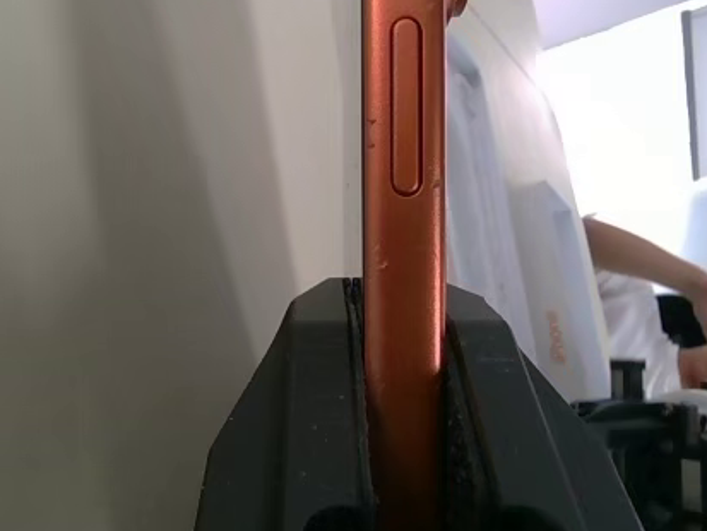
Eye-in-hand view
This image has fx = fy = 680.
lens-to-phone at pixel [404, 172] distance (centimeters) ... 7.3
depth at pixel [142, 155] (centimeters) ... 12.2
distance from camera to pixel [180, 202] (centimeters) ... 12.9
